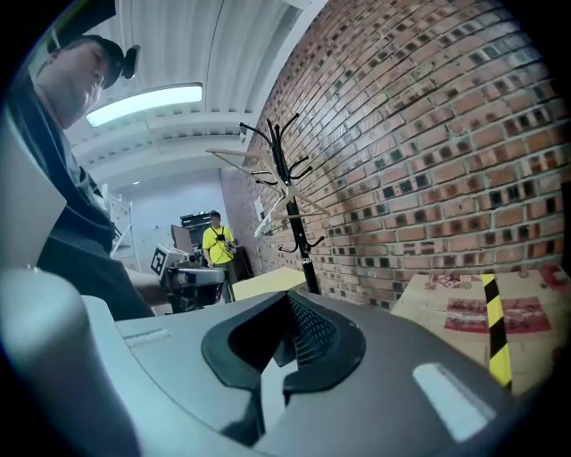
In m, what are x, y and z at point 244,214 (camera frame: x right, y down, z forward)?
(-0.915, -0.235, 2.783)

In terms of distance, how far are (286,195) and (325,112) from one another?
55.8 cm

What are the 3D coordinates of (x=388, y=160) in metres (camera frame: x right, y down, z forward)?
(0.406, -0.262, 0.432)

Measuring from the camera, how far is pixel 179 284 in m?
0.221

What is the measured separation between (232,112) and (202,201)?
124.99 inches

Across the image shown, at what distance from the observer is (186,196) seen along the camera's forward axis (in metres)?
3.645

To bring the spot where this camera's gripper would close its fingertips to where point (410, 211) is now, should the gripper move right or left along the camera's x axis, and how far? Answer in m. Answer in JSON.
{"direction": "right", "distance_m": 0.477}

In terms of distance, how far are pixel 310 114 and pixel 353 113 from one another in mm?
329

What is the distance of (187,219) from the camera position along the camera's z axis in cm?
389.8

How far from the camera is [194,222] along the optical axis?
400.1 cm

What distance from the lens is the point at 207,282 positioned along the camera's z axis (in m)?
0.222

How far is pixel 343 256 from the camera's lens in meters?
0.757

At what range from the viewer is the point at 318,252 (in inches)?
37.18

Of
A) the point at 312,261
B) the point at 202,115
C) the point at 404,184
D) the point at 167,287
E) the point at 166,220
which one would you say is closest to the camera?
the point at 167,287

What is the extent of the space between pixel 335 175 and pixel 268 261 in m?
1.674

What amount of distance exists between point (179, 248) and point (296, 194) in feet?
9.651

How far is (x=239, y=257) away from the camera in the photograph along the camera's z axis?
346.8 cm

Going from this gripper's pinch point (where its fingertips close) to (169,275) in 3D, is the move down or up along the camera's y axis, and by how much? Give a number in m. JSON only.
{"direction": "down", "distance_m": 0.049}

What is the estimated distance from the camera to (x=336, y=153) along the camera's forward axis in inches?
25.12

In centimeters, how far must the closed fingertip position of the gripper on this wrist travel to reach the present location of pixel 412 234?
58.1

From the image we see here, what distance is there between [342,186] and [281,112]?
0.869 meters

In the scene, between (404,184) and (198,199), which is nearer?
(404,184)

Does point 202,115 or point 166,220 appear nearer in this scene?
point 202,115

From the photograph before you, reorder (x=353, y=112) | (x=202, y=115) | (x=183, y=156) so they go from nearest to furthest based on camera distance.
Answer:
(x=353, y=112)
(x=202, y=115)
(x=183, y=156)

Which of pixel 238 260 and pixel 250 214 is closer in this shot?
pixel 250 214

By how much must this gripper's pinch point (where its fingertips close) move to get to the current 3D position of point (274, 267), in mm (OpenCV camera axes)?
(-172, 537, 1745)

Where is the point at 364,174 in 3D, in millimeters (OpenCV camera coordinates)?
(352, -233, 541)
